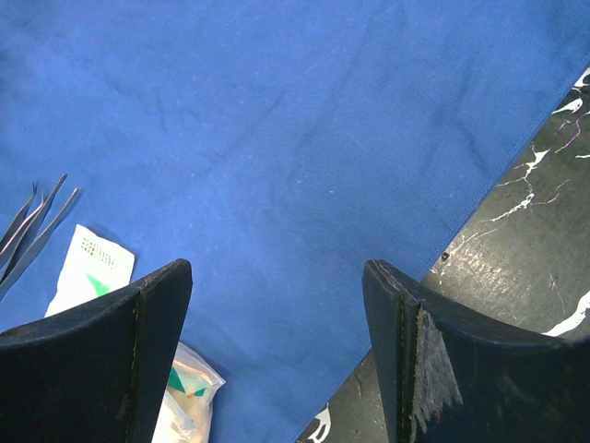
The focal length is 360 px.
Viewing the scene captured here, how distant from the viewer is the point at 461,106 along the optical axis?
0.215 metres

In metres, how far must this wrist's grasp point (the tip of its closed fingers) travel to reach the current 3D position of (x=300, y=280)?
0.086

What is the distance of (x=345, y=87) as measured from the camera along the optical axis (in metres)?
0.234

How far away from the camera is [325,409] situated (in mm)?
229

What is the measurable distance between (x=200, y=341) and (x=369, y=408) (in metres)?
0.118

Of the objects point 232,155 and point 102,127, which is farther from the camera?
point 102,127

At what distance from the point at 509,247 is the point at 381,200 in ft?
0.258

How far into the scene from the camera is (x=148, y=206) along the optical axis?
26.6 centimetres

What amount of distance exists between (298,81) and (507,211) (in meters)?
0.154

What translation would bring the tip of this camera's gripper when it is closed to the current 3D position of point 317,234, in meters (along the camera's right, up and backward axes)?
(0.022, 0.010, -0.083)

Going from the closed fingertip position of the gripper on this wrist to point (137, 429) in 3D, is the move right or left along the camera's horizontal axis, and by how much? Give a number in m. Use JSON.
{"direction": "left", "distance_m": 0.034}

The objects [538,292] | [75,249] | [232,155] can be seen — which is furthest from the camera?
[75,249]

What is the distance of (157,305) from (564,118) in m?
0.236

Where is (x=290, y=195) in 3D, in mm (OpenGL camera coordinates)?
(-3, 19, -238)

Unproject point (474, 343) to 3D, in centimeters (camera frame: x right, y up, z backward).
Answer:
(3.1, -2.0, -6.2)

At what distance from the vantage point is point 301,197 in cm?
23.6

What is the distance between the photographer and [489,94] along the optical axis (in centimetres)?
21.1

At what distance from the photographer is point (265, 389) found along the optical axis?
234 mm

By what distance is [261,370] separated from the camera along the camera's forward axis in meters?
0.235

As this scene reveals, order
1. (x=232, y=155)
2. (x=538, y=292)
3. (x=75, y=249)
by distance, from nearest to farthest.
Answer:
(x=538, y=292) < (x=232, y=155) < (x=75, y=249)

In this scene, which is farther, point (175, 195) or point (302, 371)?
point (175, 195)

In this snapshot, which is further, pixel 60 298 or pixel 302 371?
pixel 60 298

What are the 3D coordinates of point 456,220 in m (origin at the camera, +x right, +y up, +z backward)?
(0.094, 0.003, -0.211)

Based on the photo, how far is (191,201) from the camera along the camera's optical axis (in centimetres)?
25.7

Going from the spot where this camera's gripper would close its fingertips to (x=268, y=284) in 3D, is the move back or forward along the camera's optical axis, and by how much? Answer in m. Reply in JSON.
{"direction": "forward", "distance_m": 0.089}

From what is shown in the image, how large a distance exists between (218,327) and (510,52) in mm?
248

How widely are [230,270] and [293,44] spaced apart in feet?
0.523
